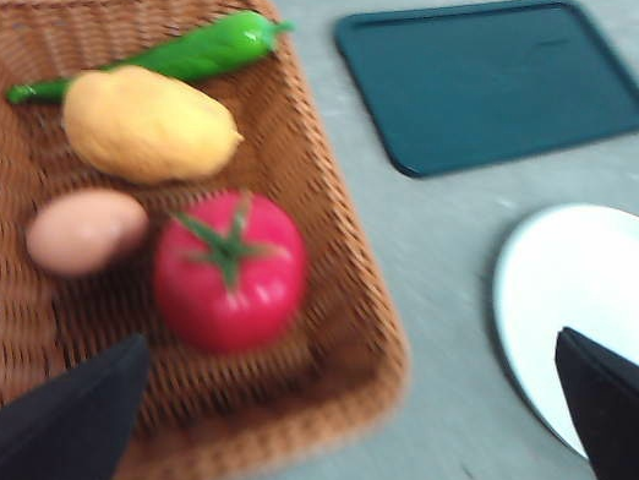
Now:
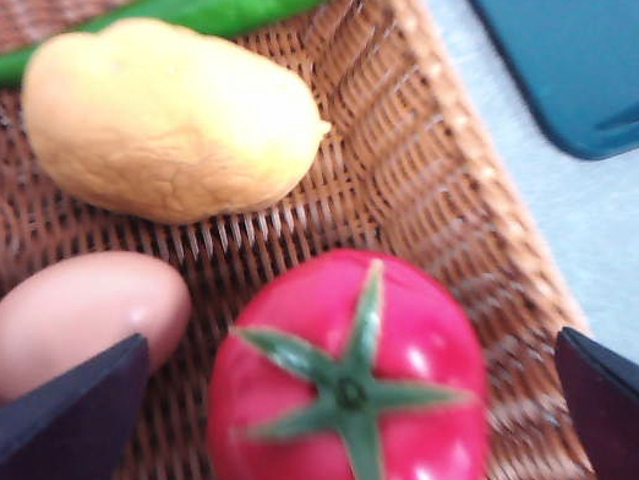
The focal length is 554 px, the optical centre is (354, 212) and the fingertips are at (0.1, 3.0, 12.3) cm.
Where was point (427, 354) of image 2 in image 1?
[270, 239]
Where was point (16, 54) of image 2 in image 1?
[56, 83]
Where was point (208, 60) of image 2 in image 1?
[172, 90]
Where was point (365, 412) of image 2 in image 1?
[233, 259]
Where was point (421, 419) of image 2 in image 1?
[262, 265]
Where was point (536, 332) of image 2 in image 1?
[342, 248]
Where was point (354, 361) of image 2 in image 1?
[230, 237]
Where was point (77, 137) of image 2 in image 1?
[96, 125]
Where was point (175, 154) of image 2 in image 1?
[148, 137]
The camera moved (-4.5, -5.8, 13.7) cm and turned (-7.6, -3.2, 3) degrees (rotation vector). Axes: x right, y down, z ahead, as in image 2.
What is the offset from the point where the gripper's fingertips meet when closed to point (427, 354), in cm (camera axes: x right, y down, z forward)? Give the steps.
In image 1: (270, 239)
Lens distortion: small
Corrected for the turn = (270, 239) rotated by (7.6, 3.2, -3) degrees = (301, 169)
Shift in y = 169 - 354 = -185 px
Pixels from centre = 169 - 212 = -43 px
Depth = (focal length × move down - pixels from centre × move ahead) / shift = (554 × (-5.8) - (-43) × 13.7) / (-185) = (-3213.2 - (-589.1)) / (-185) = -2624.1 / (-185) = 14.2 cm
Right of the camera = (x - centre x) × depth / focal length = (427 - 354) × 14.2 / 554 = 1.9 cm
Down from the camera = (y - centre y) × depth / focal length = (354 - 212) × 14.2 / 554 = 3.6 cm
Offset = (right, down, depth) - fingertips = (1.9, 3.6, 14.2) - (0.1, 3.0, 12.3) = (1.8, 0.6, 1.9) cm
If I closed now, would that point be between the fingertips? no
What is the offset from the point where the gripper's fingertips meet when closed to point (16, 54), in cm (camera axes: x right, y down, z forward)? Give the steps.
In image 1: (56, 83)
Lens distortion: small
Corrected for the turn = (56, 83) rotated by (7.6, 3.2, -3) degrees = (76, 23)
Shift in x = 76 - 16 = 60 px
Pixels from centre = 76 - 354 = -278 px
Depth = (focal length × move right - pixels from centre × move ahead) / shift = (554 × (-4.5) - (-278) × 13.7) / 60 = (-2493 - (-3808.6)) / 60 = 1315.6 / 60 = 21.9 cm
Right of the camera = (x - centre x) × depth / focal length = (16 - 354) × 21.9 / 554 = -13.4 cm
Down from the camera = (y - centre y) × depth / focal length = (54 - 212) × 21.9 / 554 = -6.2 cm
Offset = (right, down, depth) - fingertips = (-13.4, -6.2, 21.9) - (0.1, 3.0, 12.3) = (-13.5, -9.2, 9.6) cm
If I closed now, would that point be between the fingertips? no
